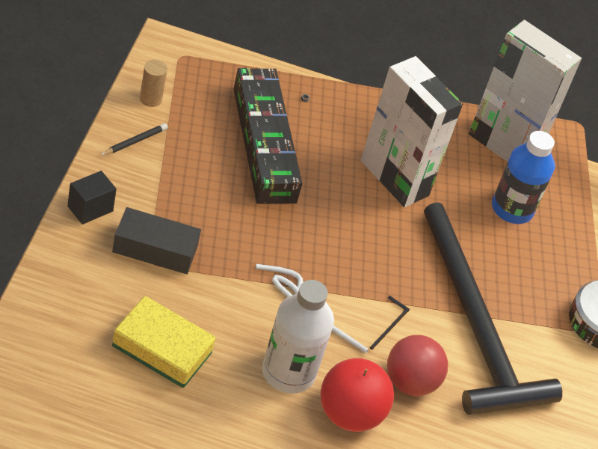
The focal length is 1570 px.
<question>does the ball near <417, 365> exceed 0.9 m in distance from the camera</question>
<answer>yes</answer>
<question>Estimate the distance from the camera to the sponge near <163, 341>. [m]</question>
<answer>1.67 m</answer>
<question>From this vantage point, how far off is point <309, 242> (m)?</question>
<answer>1.84 m</answer>
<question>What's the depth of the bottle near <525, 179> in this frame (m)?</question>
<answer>1.87 m</answer>
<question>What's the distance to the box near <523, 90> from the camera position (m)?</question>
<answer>1.91 m</answer>
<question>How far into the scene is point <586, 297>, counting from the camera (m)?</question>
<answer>1.82 m</answer>
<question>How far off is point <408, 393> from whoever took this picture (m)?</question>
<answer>1.70 m</answer>
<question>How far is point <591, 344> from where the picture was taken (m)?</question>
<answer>1.81 m</answer>
